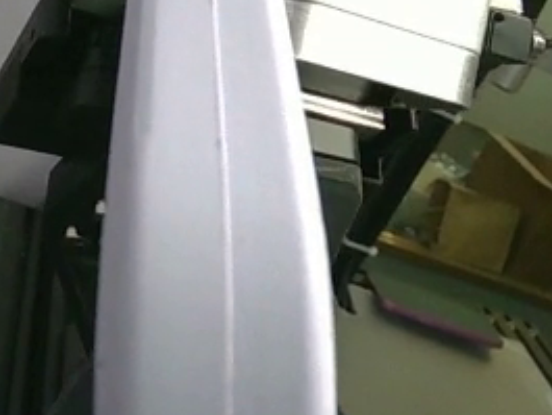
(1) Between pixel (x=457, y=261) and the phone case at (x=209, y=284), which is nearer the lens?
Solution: the phone case at (x=209, y=284)
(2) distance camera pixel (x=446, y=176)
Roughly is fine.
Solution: 10 ft
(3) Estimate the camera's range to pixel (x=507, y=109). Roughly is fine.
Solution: 10 ft
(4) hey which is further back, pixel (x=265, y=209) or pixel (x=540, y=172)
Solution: pixel (x=540, y=172)
